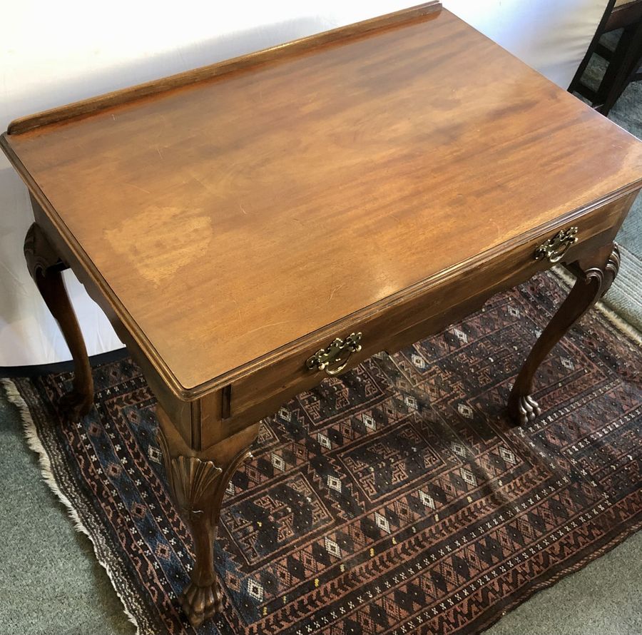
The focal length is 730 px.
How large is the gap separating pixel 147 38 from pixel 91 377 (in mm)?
677

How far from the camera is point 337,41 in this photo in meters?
1.29

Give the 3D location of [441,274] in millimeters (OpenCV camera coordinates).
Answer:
(161, -58, 969)

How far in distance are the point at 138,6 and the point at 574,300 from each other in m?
0.92

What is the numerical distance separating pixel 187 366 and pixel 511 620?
895 mm

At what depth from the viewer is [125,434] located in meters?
1.53

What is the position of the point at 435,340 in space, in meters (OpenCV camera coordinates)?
(0.28, 0.06, 1.77)

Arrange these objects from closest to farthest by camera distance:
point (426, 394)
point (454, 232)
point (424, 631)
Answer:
point (454, 232) < point (424, 631) < point (426, 394)

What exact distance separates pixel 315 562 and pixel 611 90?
164 cm

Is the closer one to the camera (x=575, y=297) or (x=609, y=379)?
(x=575, y=297)

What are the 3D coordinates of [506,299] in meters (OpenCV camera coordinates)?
(0.48, -0.05, 1.88)

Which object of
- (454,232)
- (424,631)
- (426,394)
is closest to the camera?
(454,232)

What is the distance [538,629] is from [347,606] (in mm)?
361

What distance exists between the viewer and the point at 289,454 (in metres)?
1.54

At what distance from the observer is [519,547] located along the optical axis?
145 centimetres

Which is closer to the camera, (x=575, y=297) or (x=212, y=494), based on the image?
(x=212, y=494)

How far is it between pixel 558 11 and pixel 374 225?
45.5 inches

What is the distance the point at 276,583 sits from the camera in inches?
53.3

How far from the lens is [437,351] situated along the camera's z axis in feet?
5.75

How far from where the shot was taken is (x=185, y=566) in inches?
53.2

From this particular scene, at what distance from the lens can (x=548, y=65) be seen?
1.97 m

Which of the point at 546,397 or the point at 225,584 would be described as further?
the point at 546,397

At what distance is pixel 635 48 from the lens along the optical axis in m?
2.07
